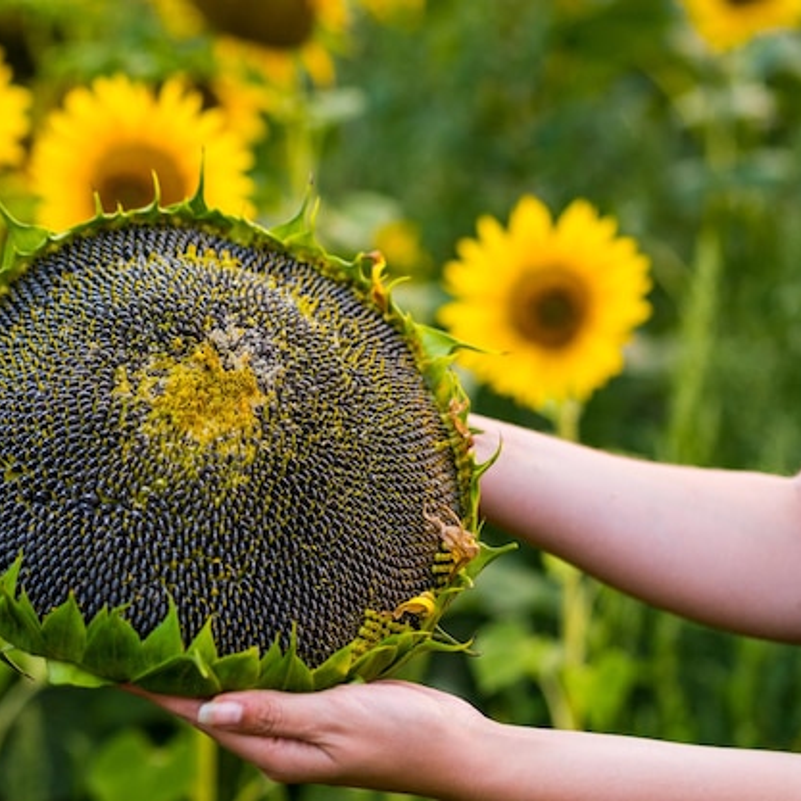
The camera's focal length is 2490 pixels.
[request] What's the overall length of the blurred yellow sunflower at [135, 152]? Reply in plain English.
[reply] Tip to tip, the blurred yellow sunflower at [135, 152] measures about 18 cm.
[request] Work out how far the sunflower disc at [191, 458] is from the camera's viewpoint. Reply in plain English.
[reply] The photo places the sunflower disc at [191, 458] at a depth of 132 cm.
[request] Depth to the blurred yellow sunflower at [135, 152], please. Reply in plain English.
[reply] From where the picture was taken, the blurred yellow sunflower at [135, 152] is about 208 cm away.
